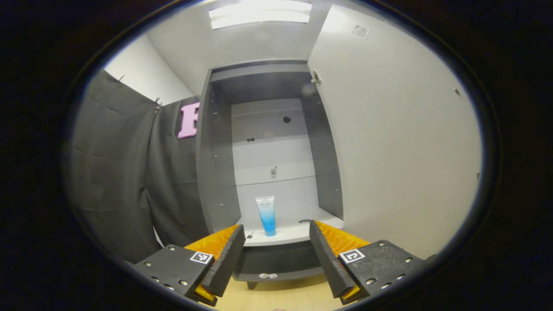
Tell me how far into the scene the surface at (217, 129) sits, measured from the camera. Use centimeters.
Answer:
It's roughly 46.2 centimeters from the lens.
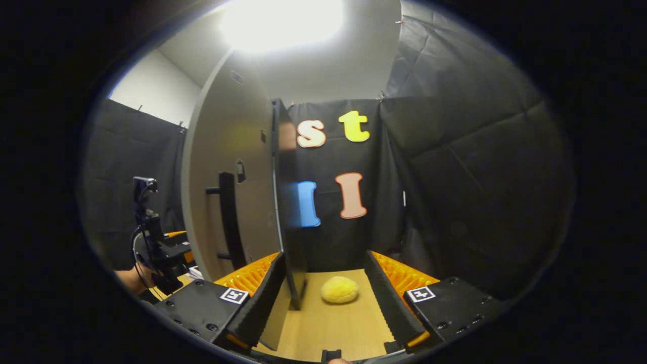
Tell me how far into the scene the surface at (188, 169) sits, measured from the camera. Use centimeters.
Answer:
It's roughly 13.3 centimeters from the lens.
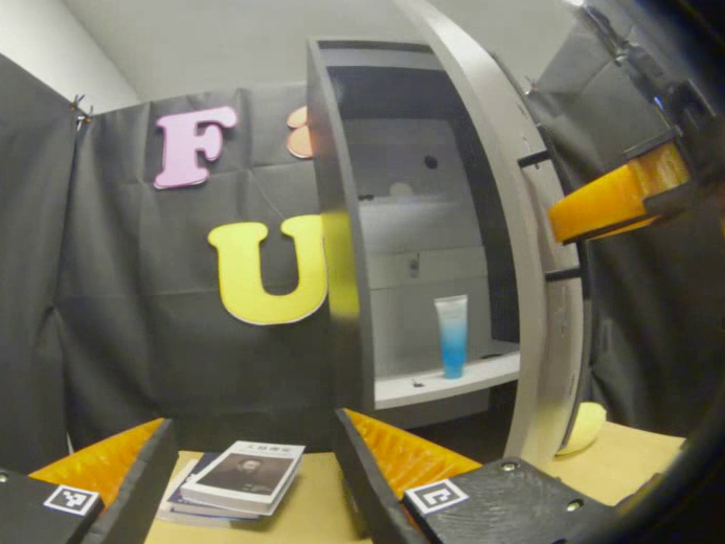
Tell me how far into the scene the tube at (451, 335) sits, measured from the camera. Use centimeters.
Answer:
It's roughly 50.2 centimeters from the lens.
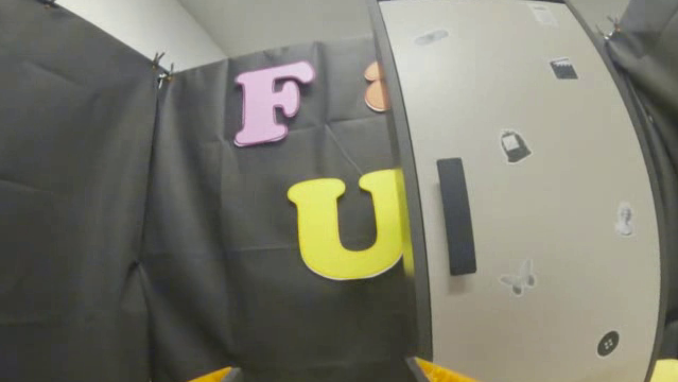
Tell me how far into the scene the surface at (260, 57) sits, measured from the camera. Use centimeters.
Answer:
It's roughly 119.6 centimeters from the lens.
